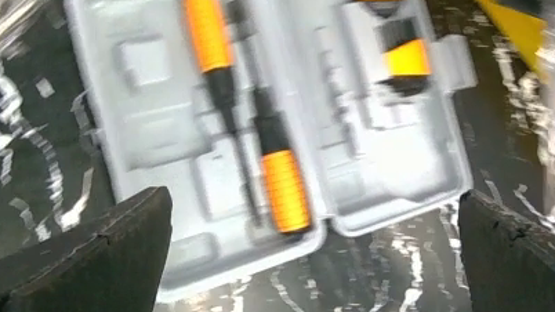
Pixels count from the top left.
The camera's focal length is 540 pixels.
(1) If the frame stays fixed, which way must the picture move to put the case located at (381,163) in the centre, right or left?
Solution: left
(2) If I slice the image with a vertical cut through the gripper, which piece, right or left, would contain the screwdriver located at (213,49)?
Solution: left
